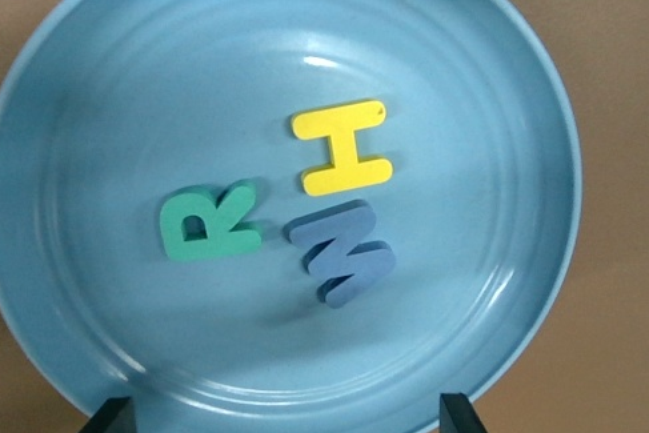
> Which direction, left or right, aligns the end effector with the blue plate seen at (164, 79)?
left
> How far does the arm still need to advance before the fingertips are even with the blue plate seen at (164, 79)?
roughly 1.4 cm
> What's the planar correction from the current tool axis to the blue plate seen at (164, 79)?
left 4.0 cm; up 10.2 cm
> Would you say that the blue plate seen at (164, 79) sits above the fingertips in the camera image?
yes
